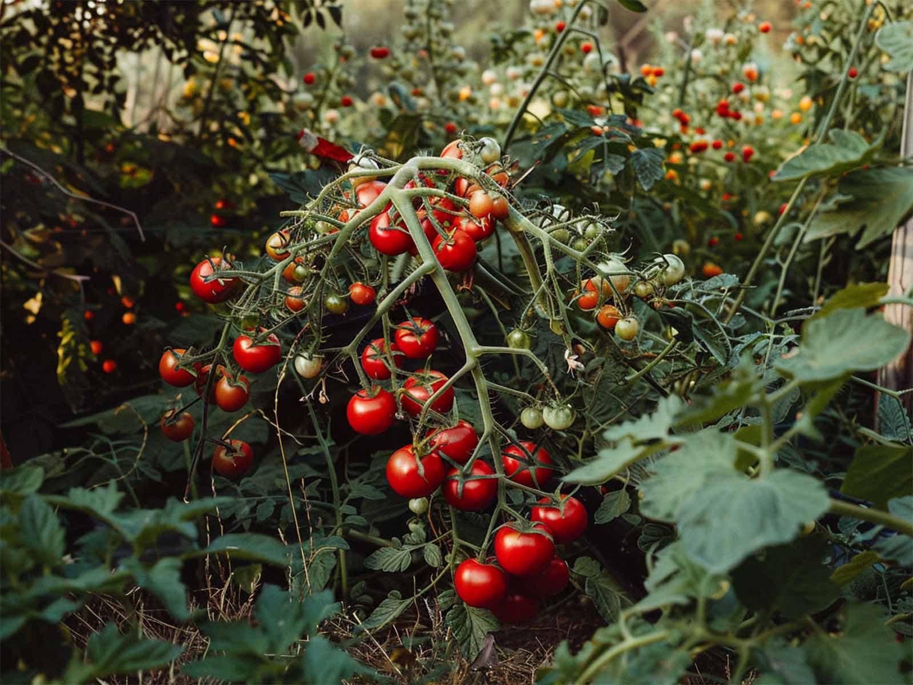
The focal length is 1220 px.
how wide would u say the red ripe tomato at (523,549) is Answer: roughly 45 mm
the large broad leaf at (727,502), width Answer: roughly 99 mm
The large broad leaf at (727,502) — depth? Answer: roughly 675 mm
Find the distance between the large broad leaf at (727,502) and the red ripe tomato at (523,549). Answer: roughly 262 mm
